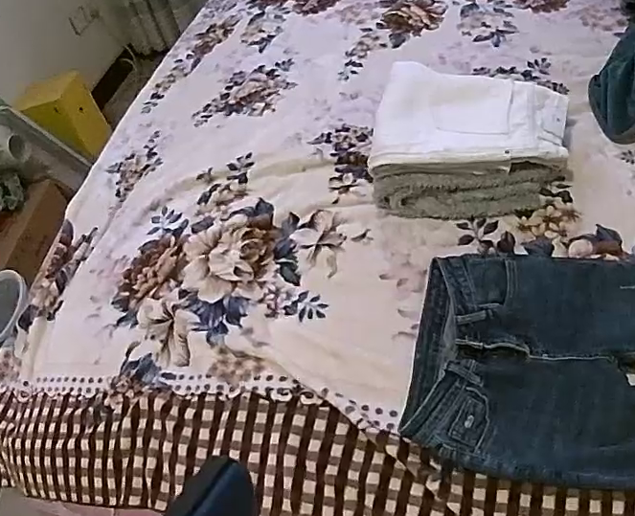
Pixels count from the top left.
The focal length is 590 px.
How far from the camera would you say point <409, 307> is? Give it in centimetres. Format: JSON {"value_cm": 84.7}
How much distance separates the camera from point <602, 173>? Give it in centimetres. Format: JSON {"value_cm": 91.4}
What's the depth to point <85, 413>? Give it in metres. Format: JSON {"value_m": 0.898}
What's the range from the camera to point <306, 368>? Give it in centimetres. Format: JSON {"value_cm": 83.1}
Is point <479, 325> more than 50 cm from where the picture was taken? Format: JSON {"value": true}
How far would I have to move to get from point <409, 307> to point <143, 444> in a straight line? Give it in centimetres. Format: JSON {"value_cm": 45.2}
